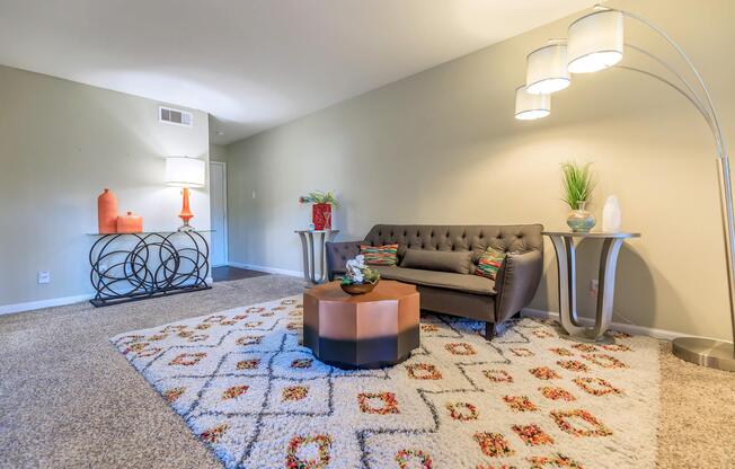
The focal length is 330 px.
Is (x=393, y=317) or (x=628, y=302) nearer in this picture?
(x=393, y=317)

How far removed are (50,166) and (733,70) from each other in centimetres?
612

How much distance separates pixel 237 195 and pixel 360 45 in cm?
437

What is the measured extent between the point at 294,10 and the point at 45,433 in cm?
300

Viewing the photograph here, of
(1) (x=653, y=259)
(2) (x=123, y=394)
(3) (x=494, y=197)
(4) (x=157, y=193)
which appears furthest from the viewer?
(4) (x=157, y=193)

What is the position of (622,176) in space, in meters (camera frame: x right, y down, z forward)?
(2.00, -0.45, 2.60)

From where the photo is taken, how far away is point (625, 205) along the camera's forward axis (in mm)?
2596

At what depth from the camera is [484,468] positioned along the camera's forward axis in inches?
45.7

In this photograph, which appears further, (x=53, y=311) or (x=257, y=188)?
(x=257, y=188)

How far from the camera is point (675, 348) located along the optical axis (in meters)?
2.16

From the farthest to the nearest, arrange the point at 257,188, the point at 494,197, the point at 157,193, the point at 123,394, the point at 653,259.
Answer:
1. the point at 257,188
2. the point at 157,193
3. the point at 494,197
4. the point at 653,259
5. the point at 123,394

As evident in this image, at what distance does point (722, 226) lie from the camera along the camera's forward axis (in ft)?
7.06

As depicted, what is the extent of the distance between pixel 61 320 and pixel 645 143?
17.0ft

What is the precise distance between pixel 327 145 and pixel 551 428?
434 cm

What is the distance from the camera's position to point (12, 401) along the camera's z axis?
164 centimetres

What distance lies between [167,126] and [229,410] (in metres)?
4.29

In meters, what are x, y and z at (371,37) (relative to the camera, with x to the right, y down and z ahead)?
(0.04, -1.82, 3.07)

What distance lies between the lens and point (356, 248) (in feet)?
12.5

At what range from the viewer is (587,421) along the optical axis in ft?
4.77

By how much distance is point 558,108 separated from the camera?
290cm

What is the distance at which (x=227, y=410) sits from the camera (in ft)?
5.02

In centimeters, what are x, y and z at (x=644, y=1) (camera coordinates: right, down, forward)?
(208, -175, 249)

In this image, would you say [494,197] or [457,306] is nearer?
[457,306]
